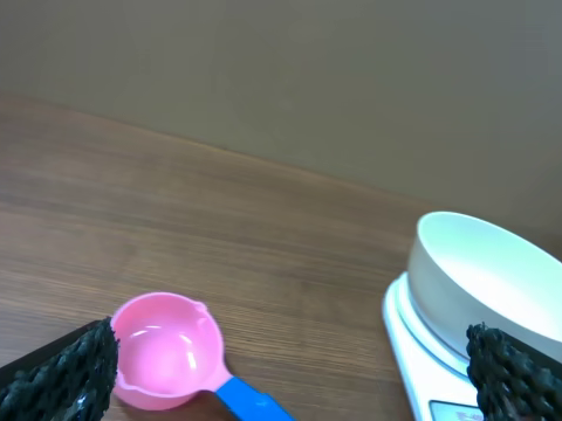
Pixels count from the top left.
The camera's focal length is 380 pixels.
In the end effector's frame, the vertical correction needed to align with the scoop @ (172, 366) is 13.9 cm down.
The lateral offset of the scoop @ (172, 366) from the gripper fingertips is 8.8 cm to the left.
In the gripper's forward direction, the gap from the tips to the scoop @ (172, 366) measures 11.6 cm.
